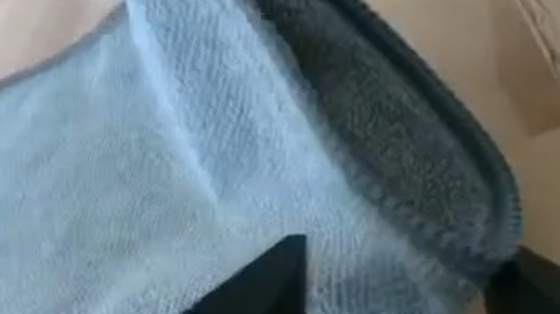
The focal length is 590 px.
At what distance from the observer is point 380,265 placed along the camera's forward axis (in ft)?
0.372

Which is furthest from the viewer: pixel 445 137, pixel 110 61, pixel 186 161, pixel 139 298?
pixel 110 61

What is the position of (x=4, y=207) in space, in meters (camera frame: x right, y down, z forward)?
(-0.099, 0.018, 0.226)

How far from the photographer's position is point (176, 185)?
178 millimetres

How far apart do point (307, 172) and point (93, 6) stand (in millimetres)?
225

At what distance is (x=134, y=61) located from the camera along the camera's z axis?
0.242 meters

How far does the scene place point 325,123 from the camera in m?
0.124

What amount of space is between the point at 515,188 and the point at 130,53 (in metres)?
0.174

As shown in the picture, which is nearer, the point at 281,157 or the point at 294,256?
the point at 294,256

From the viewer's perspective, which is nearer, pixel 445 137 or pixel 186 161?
pixel 445 137

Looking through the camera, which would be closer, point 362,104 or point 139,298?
point 362,104

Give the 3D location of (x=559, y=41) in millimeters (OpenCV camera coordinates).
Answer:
(72, -30, 145)

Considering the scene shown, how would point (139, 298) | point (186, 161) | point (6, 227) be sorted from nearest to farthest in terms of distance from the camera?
point (139, 298) → point (186, 161) → point (6, 227)

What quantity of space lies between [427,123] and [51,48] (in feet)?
0.778

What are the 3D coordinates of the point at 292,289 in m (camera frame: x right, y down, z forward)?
(0.002, 0.019, 0.085)

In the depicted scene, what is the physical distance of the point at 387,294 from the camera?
4.46 inches

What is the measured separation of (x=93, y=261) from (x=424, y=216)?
4.23 inches

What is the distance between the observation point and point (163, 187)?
0.595ft

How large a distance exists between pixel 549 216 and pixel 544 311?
0.161ft

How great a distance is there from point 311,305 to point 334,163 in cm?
3.0

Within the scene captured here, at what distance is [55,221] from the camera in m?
0.202

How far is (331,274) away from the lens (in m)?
0.121

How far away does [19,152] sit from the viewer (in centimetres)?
24.8
